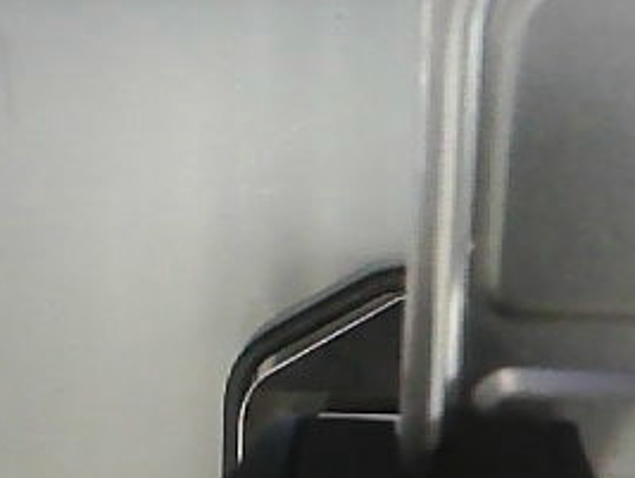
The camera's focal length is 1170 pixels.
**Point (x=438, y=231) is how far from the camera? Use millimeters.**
124

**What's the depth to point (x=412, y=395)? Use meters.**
0.123

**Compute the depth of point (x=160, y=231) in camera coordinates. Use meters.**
0.989

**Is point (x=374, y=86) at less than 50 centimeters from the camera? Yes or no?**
no

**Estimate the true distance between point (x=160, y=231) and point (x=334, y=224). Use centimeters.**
16.6

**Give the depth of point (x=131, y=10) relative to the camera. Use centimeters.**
99.4

